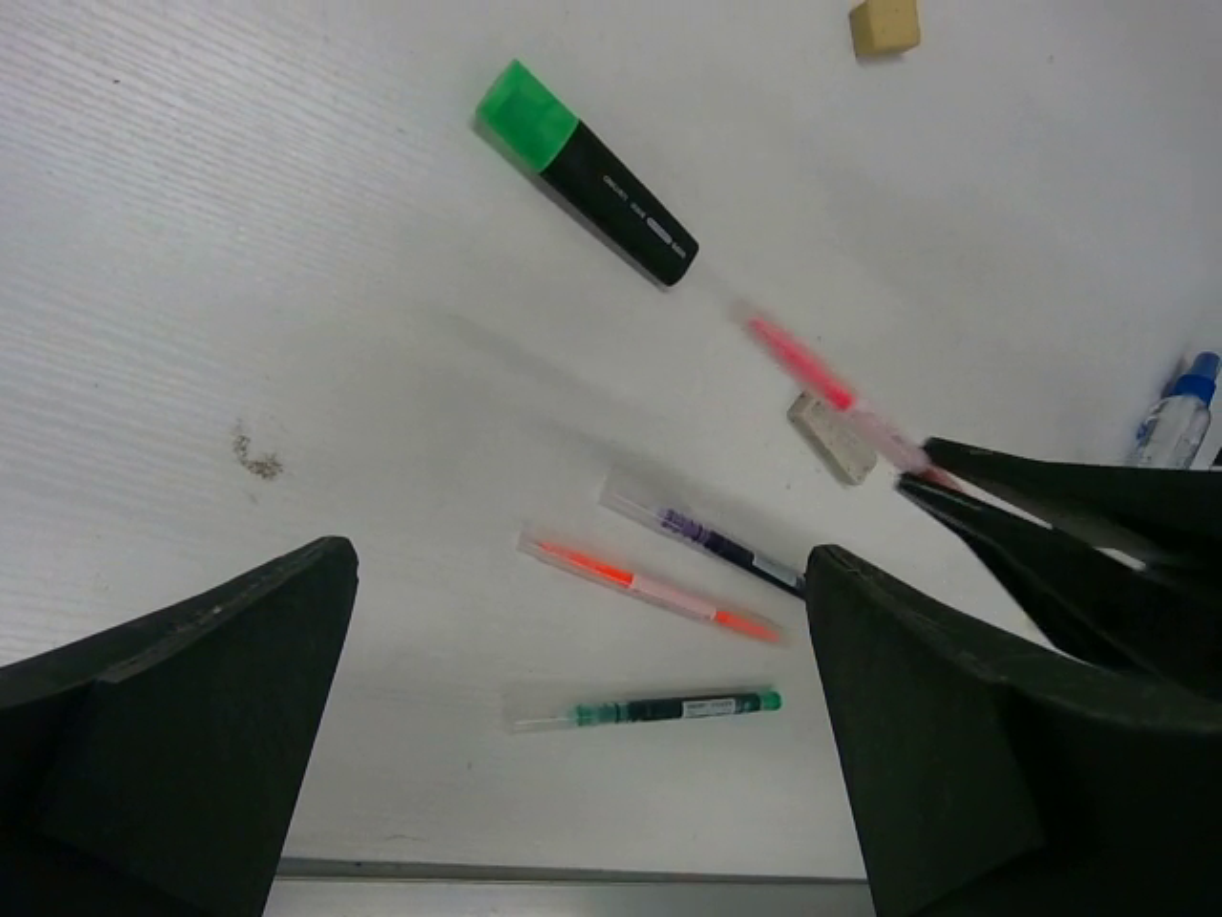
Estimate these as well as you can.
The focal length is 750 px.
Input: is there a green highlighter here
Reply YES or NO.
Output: YES
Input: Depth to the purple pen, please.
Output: It's about 13.2 inches away.
